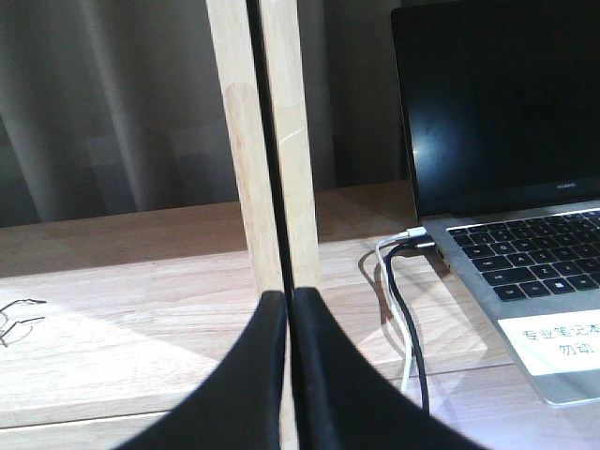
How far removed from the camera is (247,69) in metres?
0.230

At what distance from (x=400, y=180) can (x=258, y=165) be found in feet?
1.239

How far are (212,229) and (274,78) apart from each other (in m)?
0.318

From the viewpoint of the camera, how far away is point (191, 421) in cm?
6.4

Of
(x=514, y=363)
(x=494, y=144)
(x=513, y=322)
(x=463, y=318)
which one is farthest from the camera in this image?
(x=494, y=144)

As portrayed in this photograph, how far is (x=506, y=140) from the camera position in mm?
468

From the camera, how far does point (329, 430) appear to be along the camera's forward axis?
0.202 ft

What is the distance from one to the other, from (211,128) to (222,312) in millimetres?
322

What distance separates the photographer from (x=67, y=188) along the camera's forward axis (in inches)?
25.43

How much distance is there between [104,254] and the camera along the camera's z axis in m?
0.500

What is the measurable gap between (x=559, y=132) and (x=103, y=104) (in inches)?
21.09

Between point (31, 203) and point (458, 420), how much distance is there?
0.588m

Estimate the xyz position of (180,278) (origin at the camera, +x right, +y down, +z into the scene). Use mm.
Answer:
(-102, 70, 439)

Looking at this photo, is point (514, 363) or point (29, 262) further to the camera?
point (29, 262)

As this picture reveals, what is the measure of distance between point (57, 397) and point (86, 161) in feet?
1.274

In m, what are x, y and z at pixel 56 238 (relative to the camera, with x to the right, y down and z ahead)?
(-0.273, 0.040, 0.551)

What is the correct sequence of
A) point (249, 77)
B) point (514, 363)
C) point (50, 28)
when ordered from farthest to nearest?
point (50, 28) > point (514, 363) > point (249, 77)

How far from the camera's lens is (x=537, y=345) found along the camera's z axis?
1.004ft

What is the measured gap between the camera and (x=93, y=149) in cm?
63.3

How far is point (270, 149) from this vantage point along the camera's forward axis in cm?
25.4

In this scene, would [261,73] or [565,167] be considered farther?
[565,167]

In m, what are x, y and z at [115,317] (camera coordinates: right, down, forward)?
(-0.146, 0.096, 0.396)

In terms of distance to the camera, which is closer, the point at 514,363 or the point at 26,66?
the point at 514,363
